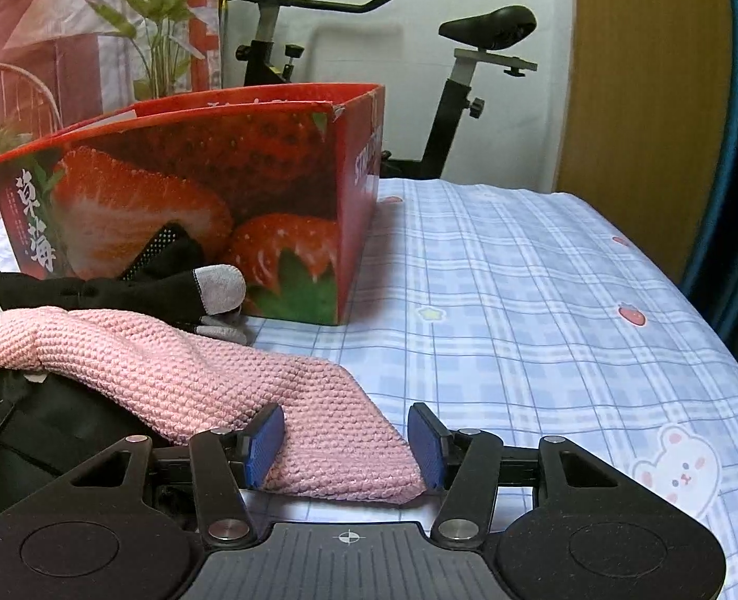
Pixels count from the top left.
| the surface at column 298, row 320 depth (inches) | 9.2 |
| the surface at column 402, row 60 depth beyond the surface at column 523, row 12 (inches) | 17.9 |
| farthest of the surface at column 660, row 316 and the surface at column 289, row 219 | surface at column 660, row 316 |
